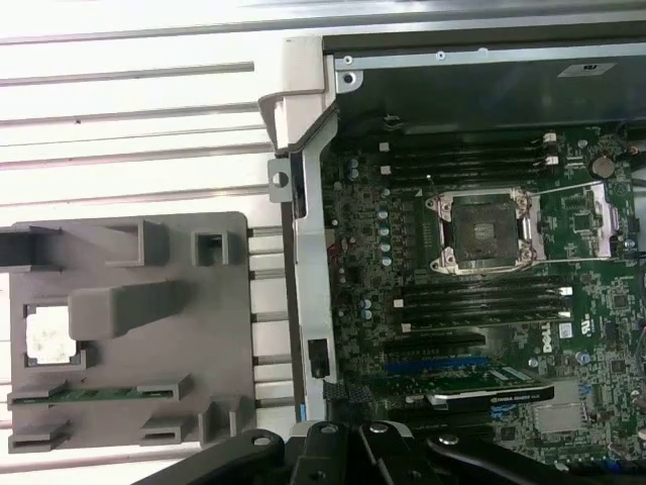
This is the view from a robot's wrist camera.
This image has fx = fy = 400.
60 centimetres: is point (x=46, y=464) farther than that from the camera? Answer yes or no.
No.

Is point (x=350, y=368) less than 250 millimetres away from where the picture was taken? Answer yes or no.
No.

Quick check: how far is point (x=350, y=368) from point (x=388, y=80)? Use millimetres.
Roughly 238 millimetres.

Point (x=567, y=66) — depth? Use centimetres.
Roughly 24.1 centimetres.

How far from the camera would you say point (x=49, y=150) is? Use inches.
Roughly 14.8 inches.

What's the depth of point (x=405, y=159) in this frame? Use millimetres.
Roughly 360 millimetres.

